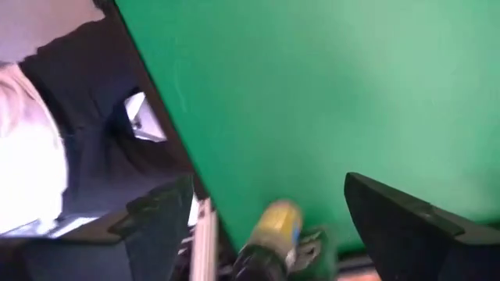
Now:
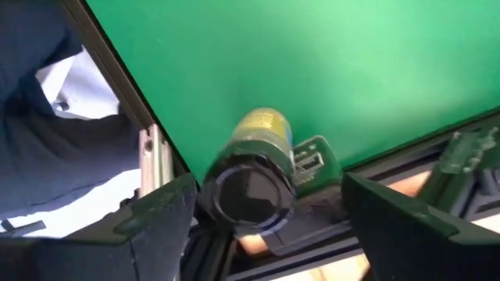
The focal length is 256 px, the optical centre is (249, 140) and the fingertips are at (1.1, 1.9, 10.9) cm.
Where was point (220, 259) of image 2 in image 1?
out of view
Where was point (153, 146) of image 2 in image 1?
[205, 216]
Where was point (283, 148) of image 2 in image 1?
[286, 249]
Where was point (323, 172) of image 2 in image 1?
[314, 265]
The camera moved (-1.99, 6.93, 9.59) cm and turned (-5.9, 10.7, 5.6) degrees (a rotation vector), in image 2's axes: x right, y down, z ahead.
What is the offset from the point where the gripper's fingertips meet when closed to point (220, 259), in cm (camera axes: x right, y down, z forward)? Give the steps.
Same point in image 1: out of view, so can't triangulate
Depth by eye ≈ 21.0 cm
Right of the camera = (x - centre x) × depth / focal length = (220 - 249) × 21.0 / 256 = -2.4 cm
Down from the camera = (y - centre y) × depth / focal length = (259 - 140) × 21.0 / 256 = 9.8 cm
Offset = (right, down, depth) - fingertips = (-2.4, 9.8, 21.0) - (1.1, 1.9, 10.9) = (-3.5, 7.9, 10.1) cm
Between the fingers? no
